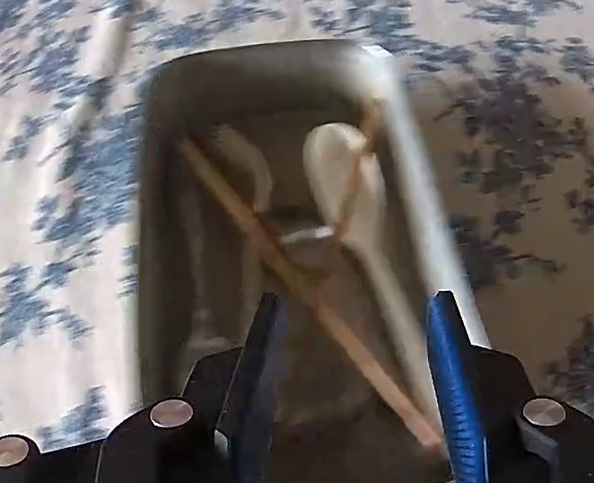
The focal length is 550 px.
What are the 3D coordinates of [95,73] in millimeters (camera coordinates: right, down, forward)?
(-135, -106, 335)

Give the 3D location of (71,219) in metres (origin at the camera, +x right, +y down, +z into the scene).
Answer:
(-0.122, -0.009, 0.281)

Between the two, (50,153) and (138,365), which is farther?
(50,153)

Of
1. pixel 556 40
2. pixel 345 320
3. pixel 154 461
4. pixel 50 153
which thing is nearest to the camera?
pixel 154 461

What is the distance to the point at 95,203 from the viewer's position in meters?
0.286

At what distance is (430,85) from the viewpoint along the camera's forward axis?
0.321 metres

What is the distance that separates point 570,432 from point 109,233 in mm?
247

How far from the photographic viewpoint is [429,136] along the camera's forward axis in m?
0.301

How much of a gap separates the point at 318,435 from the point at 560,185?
0.188 meters

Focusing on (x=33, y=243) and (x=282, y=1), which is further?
(x=282, y=1)

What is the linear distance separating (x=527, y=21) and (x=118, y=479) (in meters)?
0.392

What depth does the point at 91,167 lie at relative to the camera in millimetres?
297

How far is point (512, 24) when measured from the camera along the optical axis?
351 millimetres

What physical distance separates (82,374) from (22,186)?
121mm

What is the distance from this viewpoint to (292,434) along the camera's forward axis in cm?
22.1

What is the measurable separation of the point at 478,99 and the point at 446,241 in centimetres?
14.9

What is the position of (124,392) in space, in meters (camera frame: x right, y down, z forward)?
(-0.078, 0.069, 0.235)

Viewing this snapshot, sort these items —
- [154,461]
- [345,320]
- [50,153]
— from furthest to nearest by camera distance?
[50,153], [345,320], [154,461]

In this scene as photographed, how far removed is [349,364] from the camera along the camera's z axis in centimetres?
23.6

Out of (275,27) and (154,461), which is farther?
(275,27)

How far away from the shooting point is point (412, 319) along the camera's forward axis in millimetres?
242

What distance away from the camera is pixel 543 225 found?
0.270 m

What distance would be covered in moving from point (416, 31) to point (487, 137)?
0.324 feet
